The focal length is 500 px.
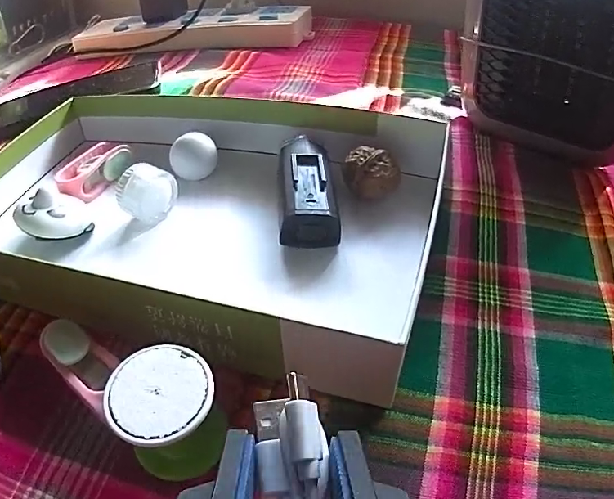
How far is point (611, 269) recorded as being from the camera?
0.705 ft

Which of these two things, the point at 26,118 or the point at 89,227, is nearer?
the point at 89,227

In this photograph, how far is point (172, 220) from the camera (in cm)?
24.5

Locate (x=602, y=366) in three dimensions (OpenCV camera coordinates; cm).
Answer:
(11.8, 4.3, 17.2)

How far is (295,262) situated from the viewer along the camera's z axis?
0.715ft

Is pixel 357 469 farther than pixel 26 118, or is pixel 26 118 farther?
pixel 26 118

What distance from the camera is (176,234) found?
9.31 inches

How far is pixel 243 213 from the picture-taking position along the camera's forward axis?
0.246m

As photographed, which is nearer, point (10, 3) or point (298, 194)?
point (298, 194)

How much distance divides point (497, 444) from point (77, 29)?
0.735 metres

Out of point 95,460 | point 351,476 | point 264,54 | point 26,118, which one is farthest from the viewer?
point 264,54

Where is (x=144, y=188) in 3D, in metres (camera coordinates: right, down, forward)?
(-0.077, -0.030, 0.231)

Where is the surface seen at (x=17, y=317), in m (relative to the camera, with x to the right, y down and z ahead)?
(-0.132, 0.028, 0.202)

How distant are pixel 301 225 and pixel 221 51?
0.299 m

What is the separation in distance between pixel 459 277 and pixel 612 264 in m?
0.086

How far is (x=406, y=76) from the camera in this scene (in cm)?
39.2

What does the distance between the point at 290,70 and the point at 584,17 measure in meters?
0.233

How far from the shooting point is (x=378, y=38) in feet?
1.552

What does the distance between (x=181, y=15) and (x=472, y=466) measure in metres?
0.509

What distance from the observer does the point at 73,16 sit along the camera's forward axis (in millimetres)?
626

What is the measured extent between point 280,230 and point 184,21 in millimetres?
342

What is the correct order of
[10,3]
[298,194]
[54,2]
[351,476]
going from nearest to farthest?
[351,476] → [298,194] → [10,3] → [54,2]

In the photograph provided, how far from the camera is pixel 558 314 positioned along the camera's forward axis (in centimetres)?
19.3
